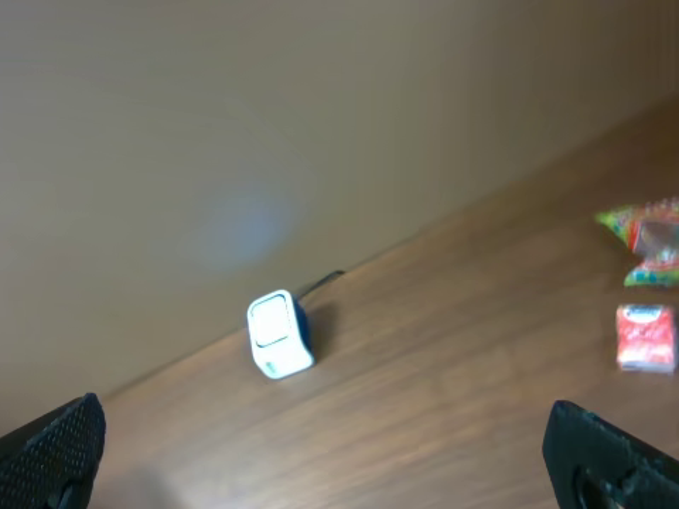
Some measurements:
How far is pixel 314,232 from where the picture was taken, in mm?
812 mm, roughly.
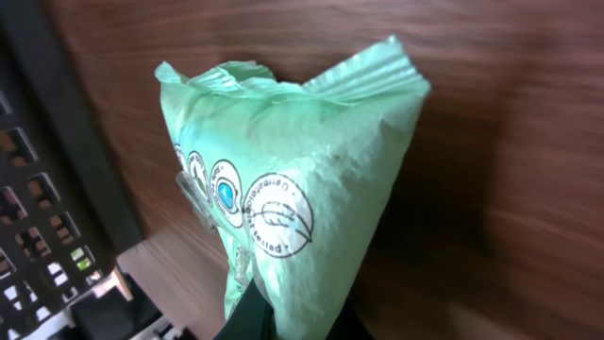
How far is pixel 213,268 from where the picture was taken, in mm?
206 mm, roughly.
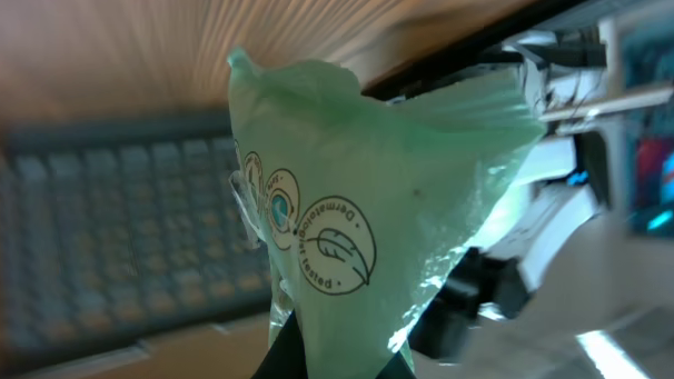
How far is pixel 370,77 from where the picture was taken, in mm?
434 mm, roughly.
